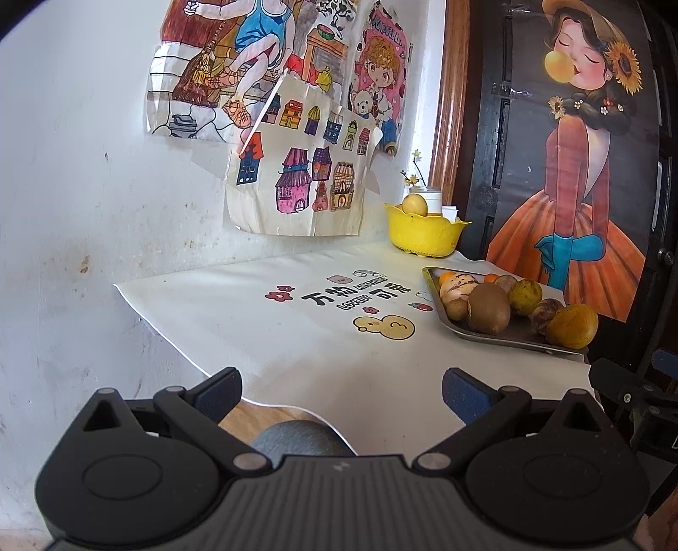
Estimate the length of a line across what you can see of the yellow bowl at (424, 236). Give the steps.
Actual span ≈ 16.8 cm
Opposite edges: (388, 226), (457, 240)
Apparent span = sqrt((457 - 388)^2 + (240 - 226)^2) = 70 px
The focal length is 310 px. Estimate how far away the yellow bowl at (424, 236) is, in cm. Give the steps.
Distance = focal length * actual span / apparent span = 310 * 16.8 / 70 = 74.4 cm
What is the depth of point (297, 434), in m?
0.184
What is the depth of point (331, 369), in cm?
23.4
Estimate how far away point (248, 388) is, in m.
0.194
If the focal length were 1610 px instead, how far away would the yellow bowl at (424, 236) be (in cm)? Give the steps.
Distance = focal length * actual span / apparent span = 1610 * 16.8 / 70 = 386.4 cm
